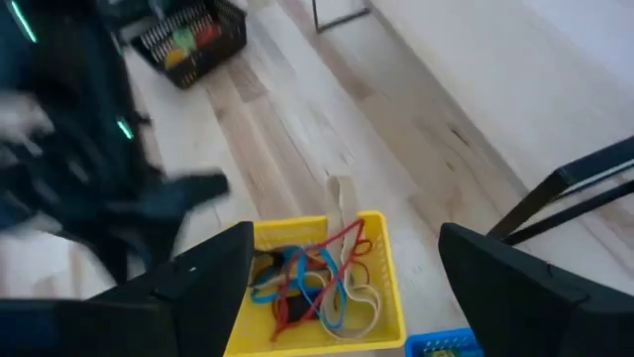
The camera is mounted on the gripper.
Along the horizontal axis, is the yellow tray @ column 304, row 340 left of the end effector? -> yes
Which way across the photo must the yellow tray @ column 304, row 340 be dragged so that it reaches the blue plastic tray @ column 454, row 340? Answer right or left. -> right
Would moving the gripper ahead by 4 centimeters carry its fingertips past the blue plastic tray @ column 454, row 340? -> no
